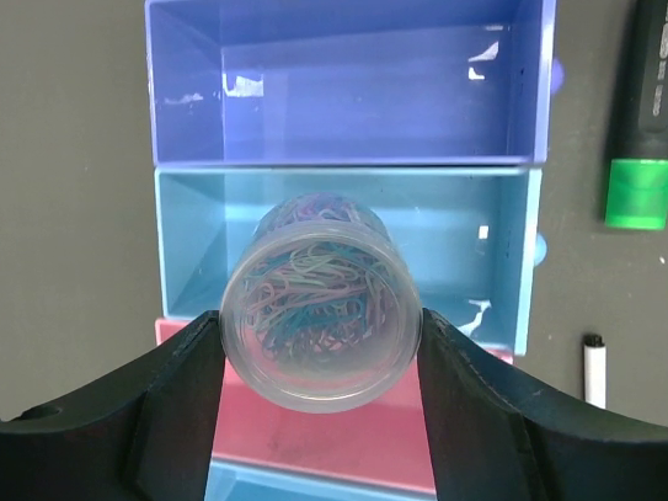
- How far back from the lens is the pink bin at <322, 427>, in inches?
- The camera is 10.5 inches from the pink bin at <322, 427>.
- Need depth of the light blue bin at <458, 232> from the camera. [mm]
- It's about 264 millimetres away.
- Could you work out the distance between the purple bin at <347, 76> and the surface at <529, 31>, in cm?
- Looks like 9.8 centimetres.
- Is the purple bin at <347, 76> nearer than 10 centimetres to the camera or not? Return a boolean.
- false
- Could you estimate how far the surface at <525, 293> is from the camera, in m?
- 0.190 metres.
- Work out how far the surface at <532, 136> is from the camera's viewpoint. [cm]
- Somewhere near 18.5 centimetres.
